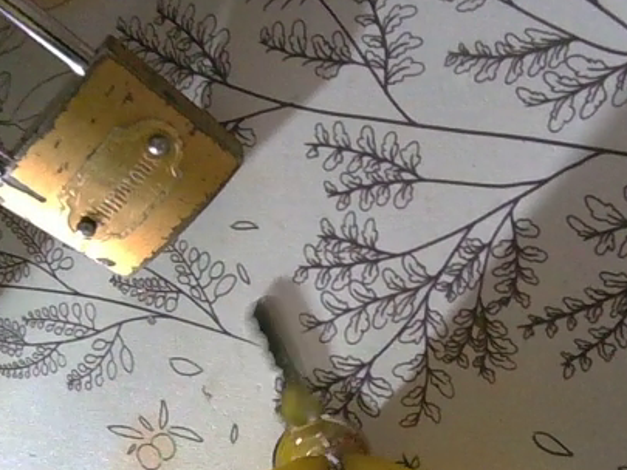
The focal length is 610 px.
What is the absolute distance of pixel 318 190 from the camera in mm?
98

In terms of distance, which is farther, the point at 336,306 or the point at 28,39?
the point at 28,39

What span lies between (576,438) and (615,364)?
1.2cm

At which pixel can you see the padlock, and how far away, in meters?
[116,166], 0.089 meters

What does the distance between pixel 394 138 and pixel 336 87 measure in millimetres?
13

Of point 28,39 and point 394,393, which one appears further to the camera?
point 28,39

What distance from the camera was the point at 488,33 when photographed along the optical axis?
8.9 cm

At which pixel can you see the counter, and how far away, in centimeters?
[573, 119], 8.4 centimeters

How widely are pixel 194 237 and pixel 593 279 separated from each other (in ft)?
0.211

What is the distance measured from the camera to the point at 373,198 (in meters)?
0.094

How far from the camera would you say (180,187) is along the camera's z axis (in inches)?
3.63

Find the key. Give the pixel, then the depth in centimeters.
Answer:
(290, 390), 9.9 centimeters

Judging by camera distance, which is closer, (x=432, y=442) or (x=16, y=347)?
(x=432, y=442)

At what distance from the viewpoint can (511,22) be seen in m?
0.087

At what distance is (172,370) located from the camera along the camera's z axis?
10.8 centimetres

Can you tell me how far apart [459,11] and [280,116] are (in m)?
0.032

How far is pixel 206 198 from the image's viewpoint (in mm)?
94

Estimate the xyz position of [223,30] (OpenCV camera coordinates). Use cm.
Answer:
(-1.5, -3.5, 10.4)

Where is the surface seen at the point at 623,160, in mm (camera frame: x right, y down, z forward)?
(43, -10, 82)

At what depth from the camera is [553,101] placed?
0.085 m
